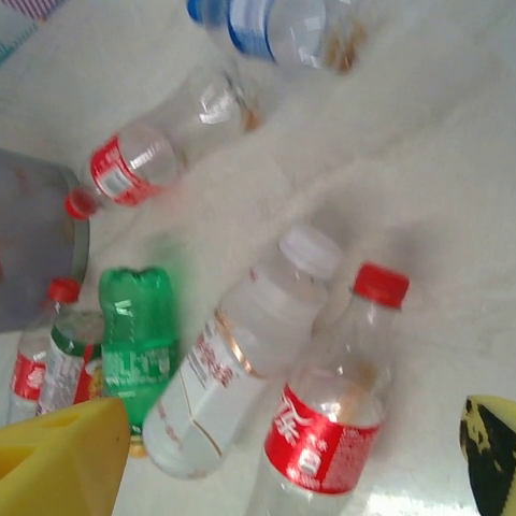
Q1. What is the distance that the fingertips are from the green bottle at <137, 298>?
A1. The green bottle at <137, 298> is 28.8 centimeters away.

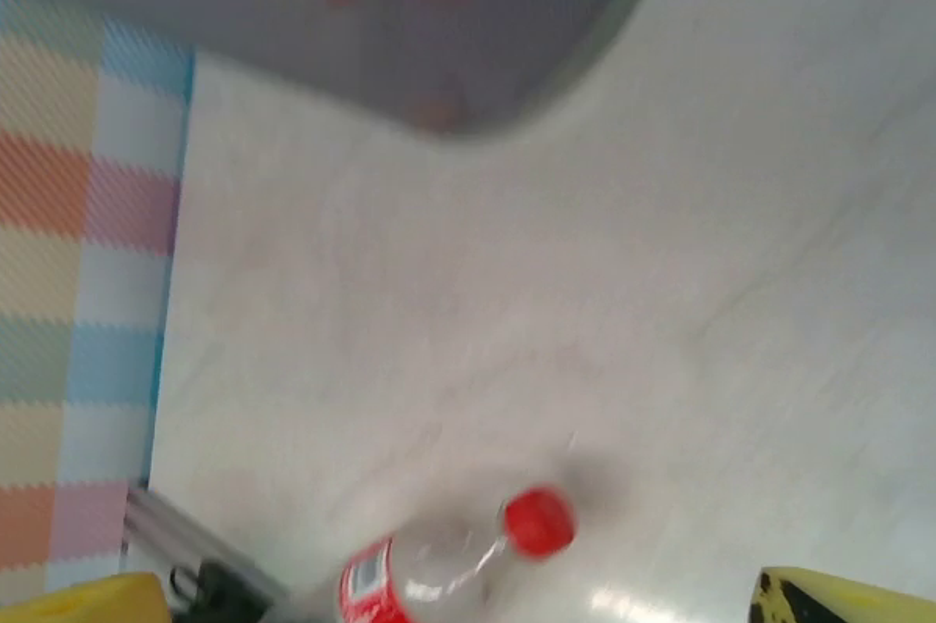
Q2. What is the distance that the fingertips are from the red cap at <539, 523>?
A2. The red cap at <539, 523> is 17.5 centimeters away.

